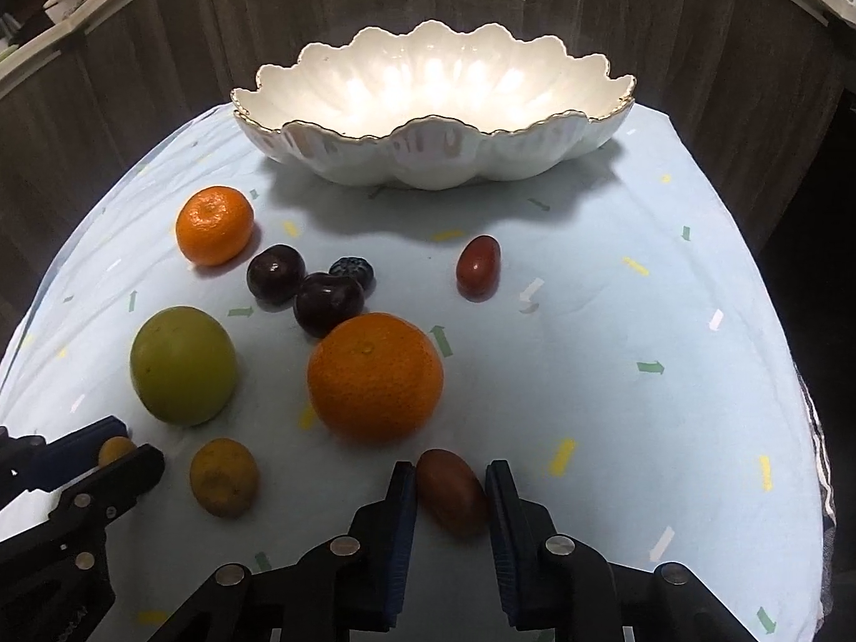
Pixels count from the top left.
the red oval fruit located at 477,270, width
Report lengths in millimeters.

19

How far off is the green fruit located at 182,357 from whoever took this picture, in millimeters?

114

Tell me the distance between the camera and the red oval fruit located at 477,270. Report lengths in millimeters.

161

How far does the white scalloped bowl located at 436,107 lie from the point of view of this shot, in millimeters?

277

